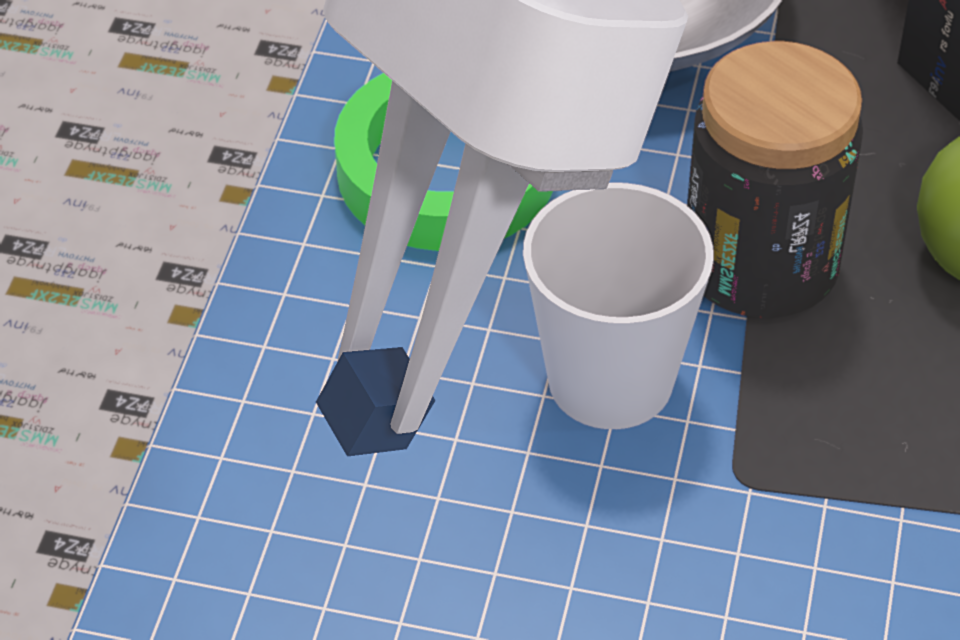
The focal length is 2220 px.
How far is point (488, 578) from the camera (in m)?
0.93
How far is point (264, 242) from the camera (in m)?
1.05
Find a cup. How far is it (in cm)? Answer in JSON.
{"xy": [615, 276], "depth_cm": 98.8}
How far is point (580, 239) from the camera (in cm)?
97.0
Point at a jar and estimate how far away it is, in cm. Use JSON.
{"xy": [775, 175], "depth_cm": 94.4}
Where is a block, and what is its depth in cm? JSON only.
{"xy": [366, 400], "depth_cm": 61.4}
